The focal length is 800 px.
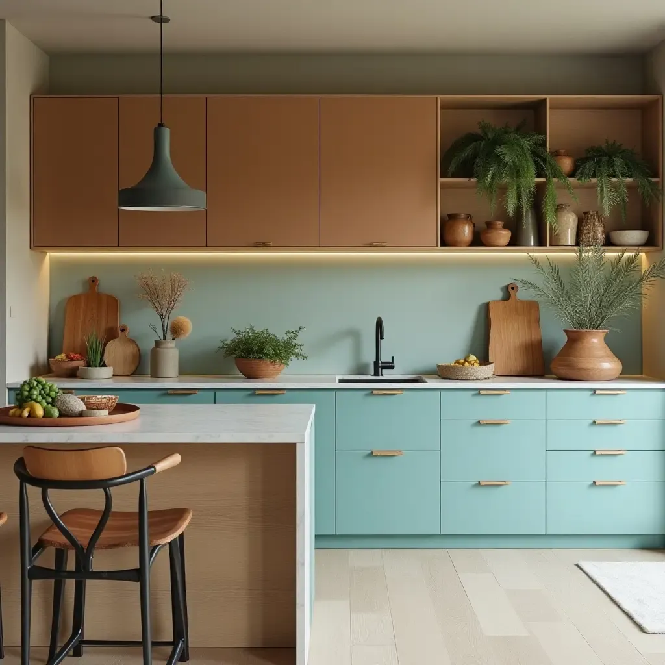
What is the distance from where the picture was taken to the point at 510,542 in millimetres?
4336

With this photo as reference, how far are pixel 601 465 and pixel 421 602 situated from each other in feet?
4.54

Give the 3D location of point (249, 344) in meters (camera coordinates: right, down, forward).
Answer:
(-0.47, 0.07, 4.52)

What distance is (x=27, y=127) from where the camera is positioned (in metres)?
4.52

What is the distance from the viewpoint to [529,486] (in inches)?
169

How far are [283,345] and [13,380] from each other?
146cm

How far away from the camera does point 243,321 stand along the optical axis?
4.88m

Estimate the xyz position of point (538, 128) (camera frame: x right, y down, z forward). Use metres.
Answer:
(1.21, -1.19, 4.69)

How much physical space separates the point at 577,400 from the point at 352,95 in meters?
2.10

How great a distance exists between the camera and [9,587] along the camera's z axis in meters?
3.01

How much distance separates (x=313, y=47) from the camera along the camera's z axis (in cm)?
464

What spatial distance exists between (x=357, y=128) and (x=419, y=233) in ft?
2.24

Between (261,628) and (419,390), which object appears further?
(419,390)

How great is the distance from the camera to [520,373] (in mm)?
4785

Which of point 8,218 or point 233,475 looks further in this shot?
point 8,218

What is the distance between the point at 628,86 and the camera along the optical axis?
187 inches

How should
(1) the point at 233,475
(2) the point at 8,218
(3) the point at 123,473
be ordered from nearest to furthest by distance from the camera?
(3) the point at 123,473 → (1) the point at 233,475 → (2) the point at 8,218

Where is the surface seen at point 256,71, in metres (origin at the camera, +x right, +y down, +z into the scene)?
(-0.45, -1.56, 4.80)

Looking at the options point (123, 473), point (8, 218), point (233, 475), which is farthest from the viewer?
point (8, 218)

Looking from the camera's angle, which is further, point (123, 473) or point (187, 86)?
point (187, 86)

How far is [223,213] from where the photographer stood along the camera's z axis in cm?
453

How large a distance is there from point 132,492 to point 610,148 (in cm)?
326

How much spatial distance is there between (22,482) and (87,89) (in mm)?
3075
